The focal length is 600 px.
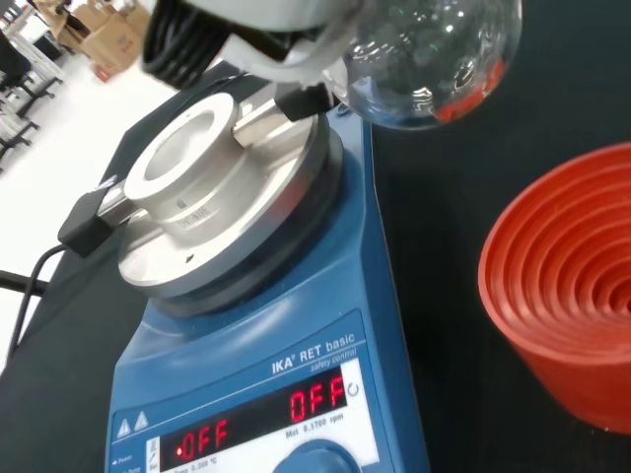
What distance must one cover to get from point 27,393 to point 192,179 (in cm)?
34.7

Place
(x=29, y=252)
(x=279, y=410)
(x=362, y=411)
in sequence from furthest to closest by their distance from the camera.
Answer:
(x=29, y=252), (x=279, y=410), (x=362, y=411)

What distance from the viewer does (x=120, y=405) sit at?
1.023ft

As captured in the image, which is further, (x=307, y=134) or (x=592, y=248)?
(x=307, y=134)

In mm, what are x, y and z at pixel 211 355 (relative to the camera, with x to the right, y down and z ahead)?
(-50, 56, 285)

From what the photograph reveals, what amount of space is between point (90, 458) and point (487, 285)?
0.311 meters

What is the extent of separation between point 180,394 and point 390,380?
10.9 cm

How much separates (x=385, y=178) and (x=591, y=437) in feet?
0.719

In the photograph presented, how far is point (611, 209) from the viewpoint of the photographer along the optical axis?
0.777 ft

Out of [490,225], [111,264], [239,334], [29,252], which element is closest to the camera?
[239,334]

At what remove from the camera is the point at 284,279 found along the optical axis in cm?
29.7

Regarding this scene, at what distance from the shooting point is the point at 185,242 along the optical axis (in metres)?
0.307

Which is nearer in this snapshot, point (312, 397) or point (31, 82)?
point (312, 397)

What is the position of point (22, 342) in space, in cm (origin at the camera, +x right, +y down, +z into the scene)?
(-30.0, 10.7, 61.7)

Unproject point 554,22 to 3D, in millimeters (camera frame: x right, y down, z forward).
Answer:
(157, -143, 404)

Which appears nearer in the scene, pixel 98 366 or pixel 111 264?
pixel 98 366

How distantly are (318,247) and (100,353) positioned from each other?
0.942ft

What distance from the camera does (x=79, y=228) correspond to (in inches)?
13.60

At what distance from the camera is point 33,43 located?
21.356 feet

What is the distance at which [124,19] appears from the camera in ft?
19.380

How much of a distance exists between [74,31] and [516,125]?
6718 mm

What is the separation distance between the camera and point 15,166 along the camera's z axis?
17.857 feet

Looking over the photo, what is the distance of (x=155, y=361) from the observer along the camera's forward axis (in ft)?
1.010
